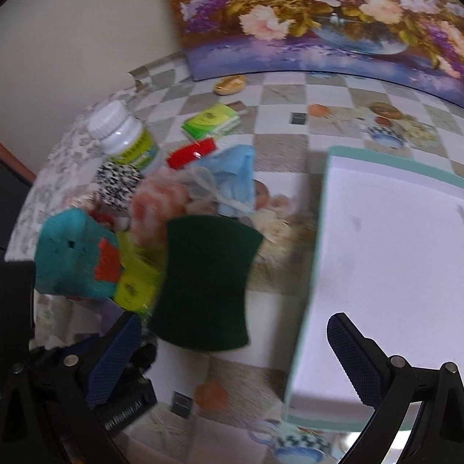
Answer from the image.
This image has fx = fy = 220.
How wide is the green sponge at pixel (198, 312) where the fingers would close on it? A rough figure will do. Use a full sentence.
Edge to edge, the green sponge at pixel (198, 312) spans 6 cm.
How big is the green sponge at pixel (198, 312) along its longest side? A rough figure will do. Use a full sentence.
The longest visible dimension of the green sponge at pixel (198, 312) is 10 cm.
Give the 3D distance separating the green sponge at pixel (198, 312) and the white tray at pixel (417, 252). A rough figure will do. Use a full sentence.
Measured point to point, the green sponge at pixel (198, 312) and the white tray at pixel (417, 252) are 19 cm apart.
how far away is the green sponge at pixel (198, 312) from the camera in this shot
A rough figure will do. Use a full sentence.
The image puts the green sponge at pixel (198, 312) at a depth of 15 cm.
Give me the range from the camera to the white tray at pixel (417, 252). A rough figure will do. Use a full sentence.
The distance from the camera to the white tray at pixel (417, 252) comes out to 15 cm.
